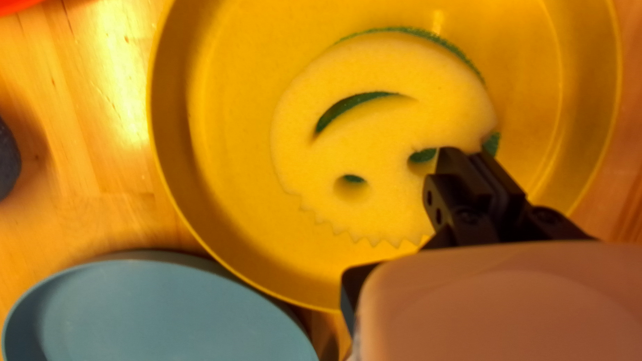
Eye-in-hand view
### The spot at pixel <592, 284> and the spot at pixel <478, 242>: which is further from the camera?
spot at pixel <478, 242>

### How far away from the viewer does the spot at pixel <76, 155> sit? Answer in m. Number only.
0.224

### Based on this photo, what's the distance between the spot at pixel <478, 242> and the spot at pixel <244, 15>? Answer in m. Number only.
0.157

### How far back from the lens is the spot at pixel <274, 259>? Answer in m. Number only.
0.254

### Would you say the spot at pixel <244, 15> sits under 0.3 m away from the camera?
yes

